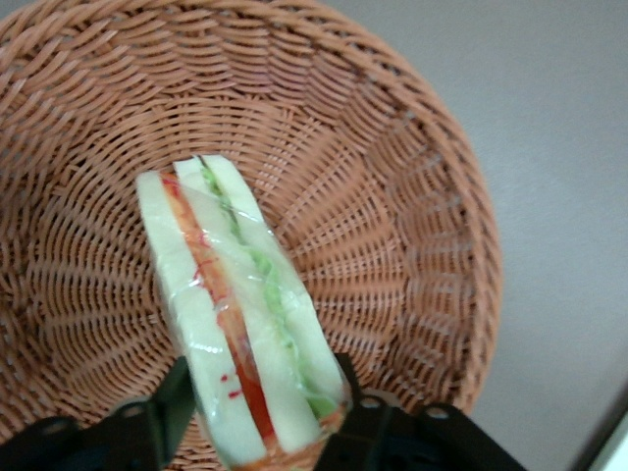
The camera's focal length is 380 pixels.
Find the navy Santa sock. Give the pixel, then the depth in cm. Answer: I can't find the navy Santa sock in this picture.
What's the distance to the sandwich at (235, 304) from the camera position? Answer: 14.6 centimetres or so.
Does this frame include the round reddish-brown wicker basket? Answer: Yes.
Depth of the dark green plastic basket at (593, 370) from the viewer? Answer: I'd need a view that shows the dark green plastic basket, and this one doesn't.
